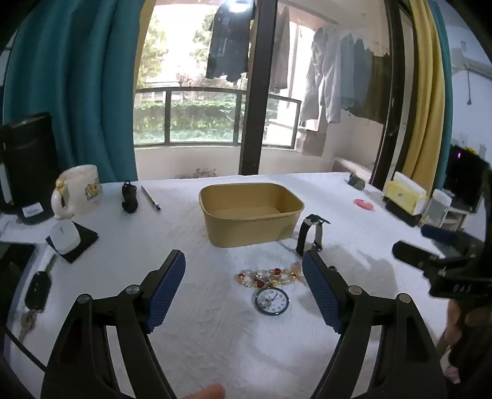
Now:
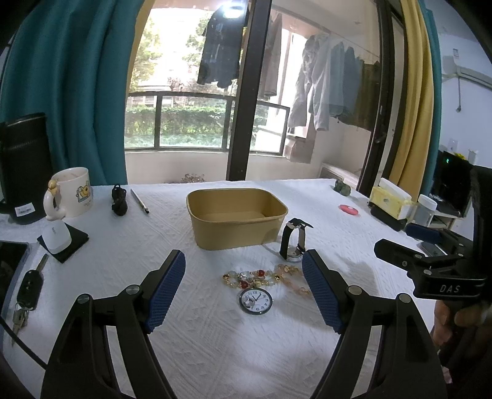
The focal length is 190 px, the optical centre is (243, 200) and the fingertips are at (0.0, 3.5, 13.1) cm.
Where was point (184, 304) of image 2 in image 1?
[196, 305]
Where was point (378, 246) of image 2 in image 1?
[398, 247]
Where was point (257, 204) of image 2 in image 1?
[271, 199]
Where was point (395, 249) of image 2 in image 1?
[412, 250]
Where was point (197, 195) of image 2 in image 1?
[210, 190]
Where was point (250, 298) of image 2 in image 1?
[266, 298]
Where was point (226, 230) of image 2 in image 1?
[240, 226]
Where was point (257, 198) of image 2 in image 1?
[271, 192]
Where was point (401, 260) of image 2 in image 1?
[417, 260]
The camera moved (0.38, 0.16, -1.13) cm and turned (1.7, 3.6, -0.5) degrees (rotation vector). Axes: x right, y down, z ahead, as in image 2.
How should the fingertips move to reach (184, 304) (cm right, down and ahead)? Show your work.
Same point in image 1: (196, 305)
Lens distortion: too large to triangulate
Depth by eye ≈ 18.6 cm
Right of the camera ≈ -6.7 cm
Down from the camera ≈ 11.9 cm
Offset = (right, down, depth) - fingertips = (-6.7, 11.9, 18.6) - (0.0, 3.5, 13.1) = (-6.7, 8.4, 5.5) cm
Would closing now pinch that exact spot? no
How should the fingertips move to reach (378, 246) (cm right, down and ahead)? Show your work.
Same point in image 1: (398, 247)
Lens distortion: too large to triangulate
Depth by eye ≈ 13.9 cm
Right of the camera ≈ 12.4 cm
Down from the camera ≈ 4.2 cm
Offset = (right, down, depth) - fingertips = (12.4, 4.2, 13.9) - (0.0, 3.5, 13.1) = (12.4, 0.7, 0.8) cm
Would closing now pinch that exact spot? no
